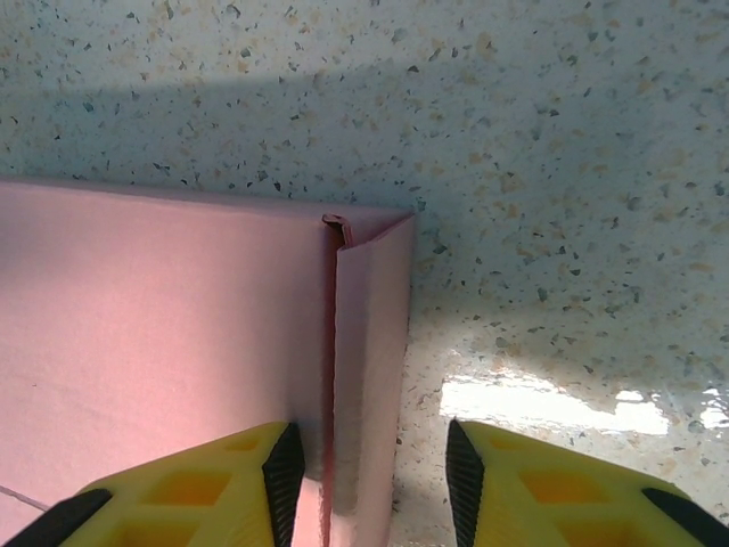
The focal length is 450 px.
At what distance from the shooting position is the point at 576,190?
0.096m

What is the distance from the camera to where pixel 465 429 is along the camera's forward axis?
0.083 metres

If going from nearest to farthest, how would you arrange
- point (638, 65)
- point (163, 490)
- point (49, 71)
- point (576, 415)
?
point (163, 490), point (638, 65), point (576, 415), point (49, 71)

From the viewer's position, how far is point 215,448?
2.98 inches

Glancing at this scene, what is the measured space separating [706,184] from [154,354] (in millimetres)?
121

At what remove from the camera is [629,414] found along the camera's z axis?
10.4 cm

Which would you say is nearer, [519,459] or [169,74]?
[519,459]

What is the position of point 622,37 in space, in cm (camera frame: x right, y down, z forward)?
(5.0, -4.7, 8.6)

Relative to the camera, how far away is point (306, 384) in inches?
3.38

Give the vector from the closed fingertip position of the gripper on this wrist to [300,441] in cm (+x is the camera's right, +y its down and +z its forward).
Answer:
(-1.5, -0.1, -0.1)

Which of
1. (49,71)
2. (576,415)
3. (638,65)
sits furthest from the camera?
(49,71)

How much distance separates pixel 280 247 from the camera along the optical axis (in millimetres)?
80

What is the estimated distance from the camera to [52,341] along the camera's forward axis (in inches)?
4.50

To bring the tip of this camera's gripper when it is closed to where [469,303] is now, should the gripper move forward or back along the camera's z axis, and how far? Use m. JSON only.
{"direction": "forward", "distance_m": 0.019}

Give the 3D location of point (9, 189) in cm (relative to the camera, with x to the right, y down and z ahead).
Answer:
(-8.6, -2.1, 10.6)

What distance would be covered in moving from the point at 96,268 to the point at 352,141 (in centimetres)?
6.7

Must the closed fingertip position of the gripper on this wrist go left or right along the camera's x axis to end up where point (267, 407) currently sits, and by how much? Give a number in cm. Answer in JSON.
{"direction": "left", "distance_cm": 2.2}

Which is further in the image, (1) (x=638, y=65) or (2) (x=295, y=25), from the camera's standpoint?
(2) (x=295, y=25)

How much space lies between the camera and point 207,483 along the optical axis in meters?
0.069

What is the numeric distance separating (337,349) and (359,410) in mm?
13

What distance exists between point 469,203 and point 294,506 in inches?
3.02

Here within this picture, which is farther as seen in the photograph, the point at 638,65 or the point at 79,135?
the point at 79,135

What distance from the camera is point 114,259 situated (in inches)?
3.83

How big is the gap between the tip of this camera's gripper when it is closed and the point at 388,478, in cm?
4.1

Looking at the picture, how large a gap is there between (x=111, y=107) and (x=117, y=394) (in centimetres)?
9.0

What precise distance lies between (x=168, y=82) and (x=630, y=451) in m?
0.158

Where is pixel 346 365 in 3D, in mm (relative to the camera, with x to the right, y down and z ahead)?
(-3, 16, 81)
